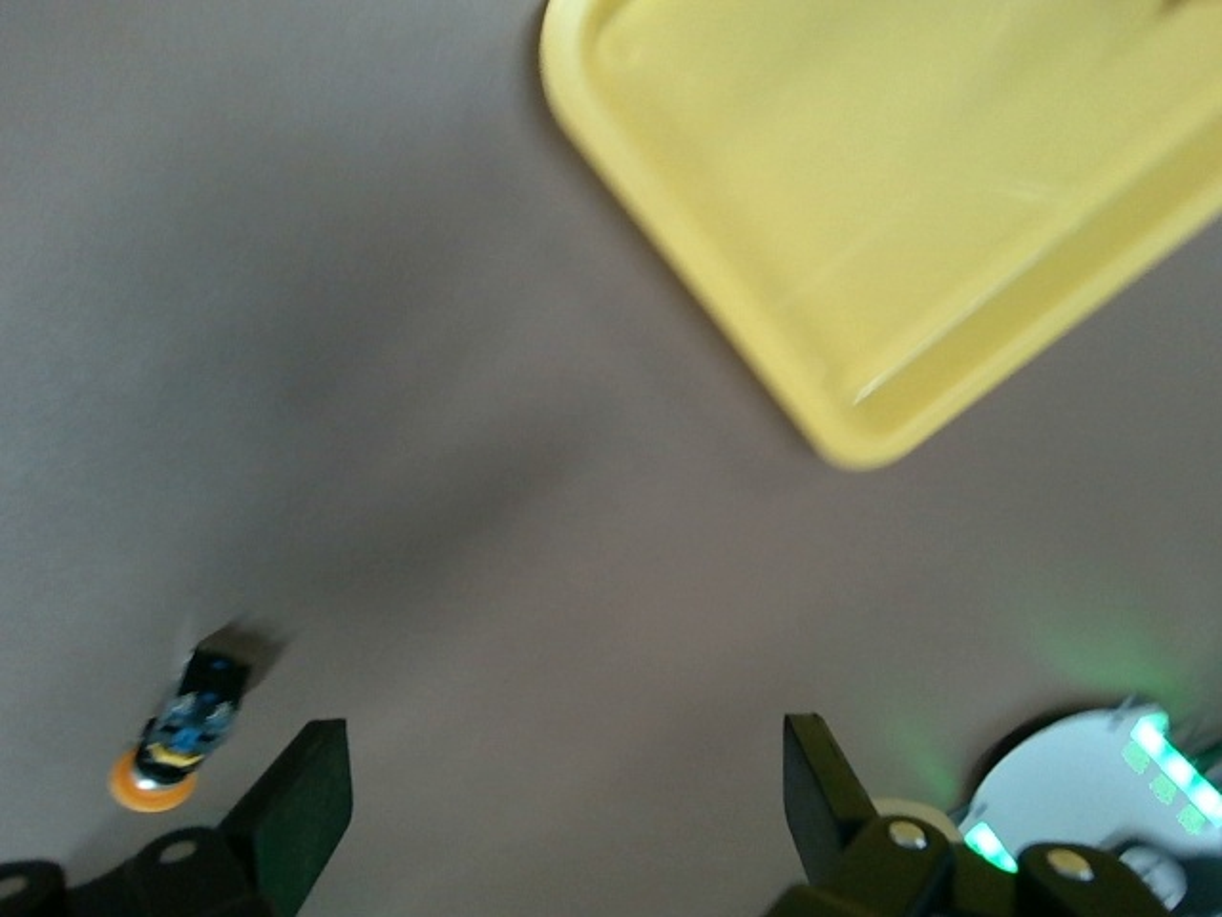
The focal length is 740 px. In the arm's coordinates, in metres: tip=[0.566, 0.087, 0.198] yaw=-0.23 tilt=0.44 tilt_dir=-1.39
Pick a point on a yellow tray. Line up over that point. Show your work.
Yellow tray: pixel (898, 190)
Where the gripper would land: (504, 377)
Error right in the image ≈ 0.184 m
Error up in the image ≈ 0.075 m
Image right, in the arm's axes = (cos(yaw), sin(yaw)) = (cos(-0.23), sin(-0.23)) = (0.974, -0.228)
Image up, in the arm's axes = (-sin(yaw), cos(yaw)) = (0.228, 0.974)
Move = error right * image right + error up * image up = 0.184 * (0.974, -0.228) + 0.075 * (0.228, 0.974) = (0.196, 0.031) m
Goal = tip + move = (0.566, 0.087) + (0.196, 0.031) = (0.762, 0.118) m
Length of the move = sqrt(0.196^2 + 0.031^2) = 0.198 m
Lined up before the move (within 0.02 m)? 0.198 >= 0.02, so no
